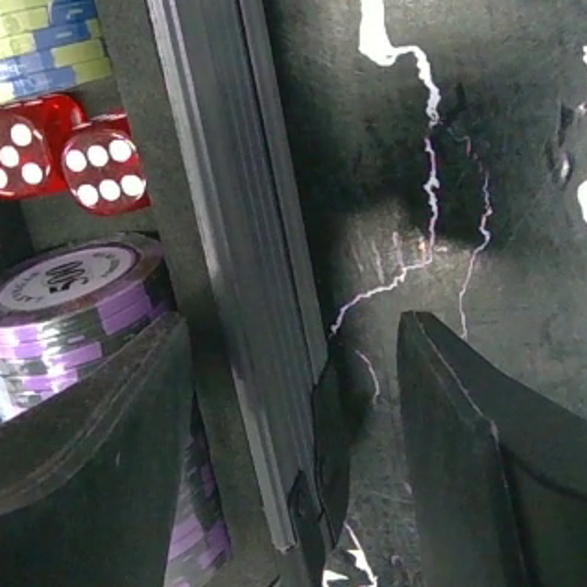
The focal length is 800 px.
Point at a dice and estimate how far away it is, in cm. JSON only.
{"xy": [104, 176], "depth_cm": 15.0}
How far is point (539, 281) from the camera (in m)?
0.18
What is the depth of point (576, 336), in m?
0.19
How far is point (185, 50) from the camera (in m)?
0.13
